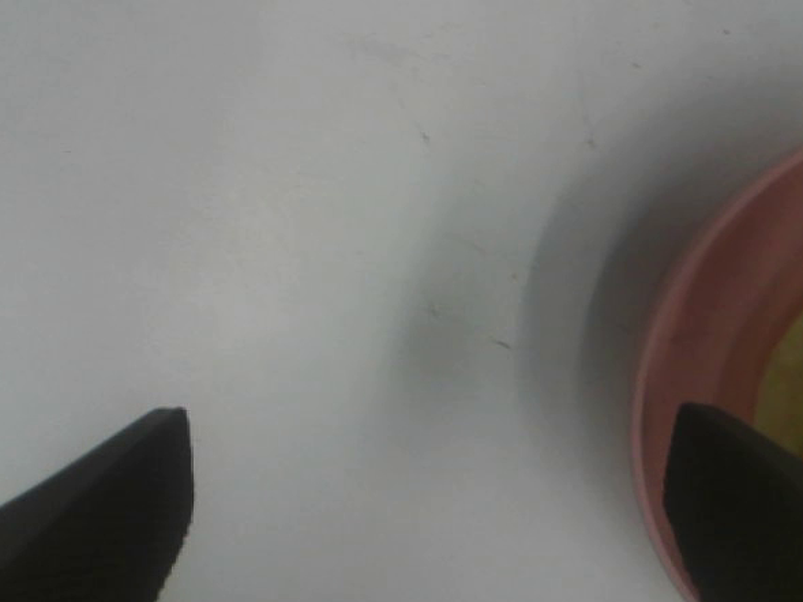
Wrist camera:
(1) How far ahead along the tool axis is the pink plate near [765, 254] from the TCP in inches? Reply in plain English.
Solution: The gripper's remaining advance to be level with the pink plate near [765, 254] is 4.9 inches.
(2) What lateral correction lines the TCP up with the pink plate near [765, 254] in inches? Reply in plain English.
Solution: Seen from the wrist camera, the pink plate near [765, 254] is offset from the fingertips by 4.7 inches to the right.
